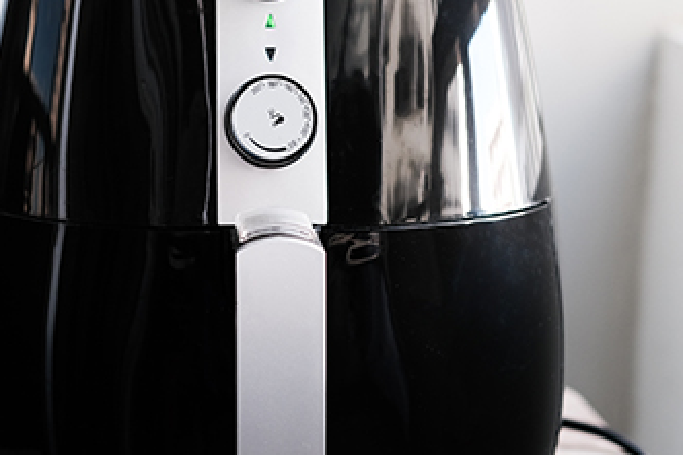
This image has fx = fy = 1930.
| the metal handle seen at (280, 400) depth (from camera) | 79.5 centimeters |
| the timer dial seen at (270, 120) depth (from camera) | 81.6 centimeters |
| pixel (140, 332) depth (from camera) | 83.2 centimeters |
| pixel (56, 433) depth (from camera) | 85.1 centimeters |
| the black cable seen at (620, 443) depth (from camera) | 105.3 centimeters |
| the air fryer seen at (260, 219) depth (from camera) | 81.5 centimeters |
